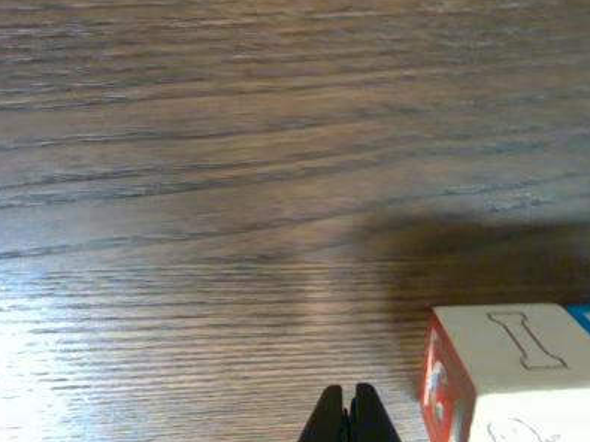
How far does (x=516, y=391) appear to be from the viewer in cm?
7.8

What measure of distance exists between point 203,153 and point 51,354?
5.7cm

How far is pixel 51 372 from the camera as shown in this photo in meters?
0.112

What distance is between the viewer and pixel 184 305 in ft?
0.349

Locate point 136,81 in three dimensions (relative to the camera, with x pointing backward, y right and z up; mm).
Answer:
(-91, -28, 25)

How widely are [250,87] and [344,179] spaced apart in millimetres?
25

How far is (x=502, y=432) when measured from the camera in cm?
8.0

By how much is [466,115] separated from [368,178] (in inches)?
0.89

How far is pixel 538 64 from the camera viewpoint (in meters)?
0.088

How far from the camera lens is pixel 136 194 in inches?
3.86

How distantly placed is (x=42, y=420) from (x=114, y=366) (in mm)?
23

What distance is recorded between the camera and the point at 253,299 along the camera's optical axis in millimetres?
106

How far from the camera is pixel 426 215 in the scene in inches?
3.89

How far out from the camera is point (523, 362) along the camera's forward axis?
85mm

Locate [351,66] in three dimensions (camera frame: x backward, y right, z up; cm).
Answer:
(-8.9, 1.1, 2.8)

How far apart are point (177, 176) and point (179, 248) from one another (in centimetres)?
1.5

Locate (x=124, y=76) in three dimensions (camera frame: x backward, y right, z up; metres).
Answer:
(-0.091, -0.030, 0.025)

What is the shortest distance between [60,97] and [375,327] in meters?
0.077
